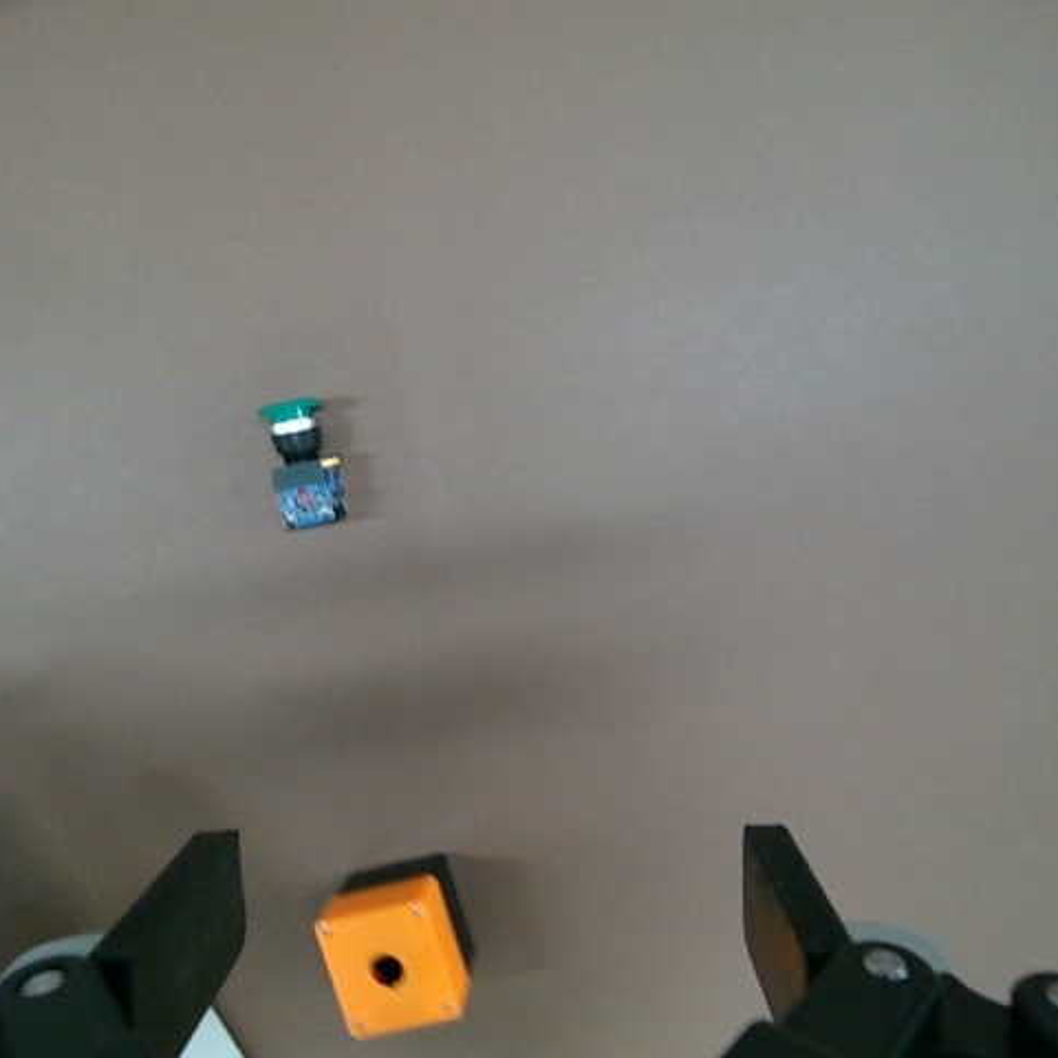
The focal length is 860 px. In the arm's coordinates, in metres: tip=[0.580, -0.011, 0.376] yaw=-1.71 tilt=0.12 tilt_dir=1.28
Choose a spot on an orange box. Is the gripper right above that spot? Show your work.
Orange box: at (395, 953)
Going straight down, the gripper lands at: (597, 566)
Gap right in the picture ~ -0.122 m
Gap up in the picture ~ -0.230 m
Picture right, in the arm's axes = (cos(yaw), sin(yaw)) = (cos(-1.71), sin(-1.71)) = (-0.139, -0.990)
Picture up, in the arm's axes = (-sin(yaw), cos(yaw)) = (0.990, -0.139)
Move = gap right * picture right + gap up * picture up = -0.122 * (-0.139, -0.990) + (-0.230) * (0.990, -0.139) = (-0.211, 0.153) m
New position = tip + move = (0.580, -0.011) + (-0.211, 0.153) = (0.369, 0.142) m
Length of the move = sqrt((-0.211)**2 + 0.153**2) = 0.261 m
Lined up (within 0.02 m)? 0.261 >= 0.02, so no
